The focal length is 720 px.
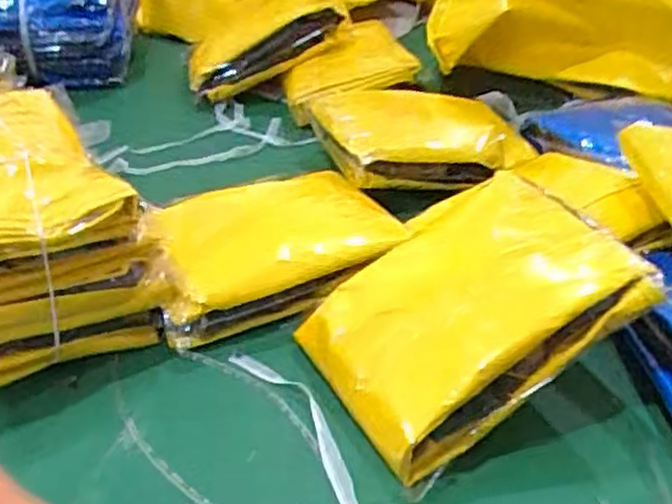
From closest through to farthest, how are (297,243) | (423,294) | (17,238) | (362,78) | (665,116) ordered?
(17,238), (423,294), (297,243), (665,116), (362,78)

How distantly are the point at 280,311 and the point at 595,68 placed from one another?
33.77 inches

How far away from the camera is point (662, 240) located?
0.914m

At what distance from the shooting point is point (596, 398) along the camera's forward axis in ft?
2.582

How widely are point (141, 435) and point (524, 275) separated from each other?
43.6 cm

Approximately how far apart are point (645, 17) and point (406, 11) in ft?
2.230

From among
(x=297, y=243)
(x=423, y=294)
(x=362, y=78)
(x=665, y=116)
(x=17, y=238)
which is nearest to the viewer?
(x=17, y=238)

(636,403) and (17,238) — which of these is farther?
(636,403)

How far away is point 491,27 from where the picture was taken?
123.8 cm

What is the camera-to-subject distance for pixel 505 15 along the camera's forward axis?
121.6cm

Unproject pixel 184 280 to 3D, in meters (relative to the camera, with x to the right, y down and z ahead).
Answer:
(-0.175, 0.033, 0.818)

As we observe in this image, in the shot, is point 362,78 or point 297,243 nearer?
point 297,243

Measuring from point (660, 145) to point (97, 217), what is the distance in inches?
26.54

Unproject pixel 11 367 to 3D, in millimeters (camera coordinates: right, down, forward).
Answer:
(-351, 125, 753)

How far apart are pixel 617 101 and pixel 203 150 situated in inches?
28.38

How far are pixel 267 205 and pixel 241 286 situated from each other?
15.1 centimetres

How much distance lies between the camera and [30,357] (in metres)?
0.757

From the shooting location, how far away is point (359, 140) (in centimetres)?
103.5

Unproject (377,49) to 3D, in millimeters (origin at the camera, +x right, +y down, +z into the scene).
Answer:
(76, -379, 1362)

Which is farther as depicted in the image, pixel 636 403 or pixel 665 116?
pixel 665 116

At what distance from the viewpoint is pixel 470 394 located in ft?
2.319

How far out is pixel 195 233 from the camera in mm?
848

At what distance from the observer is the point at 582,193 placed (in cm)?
93.7
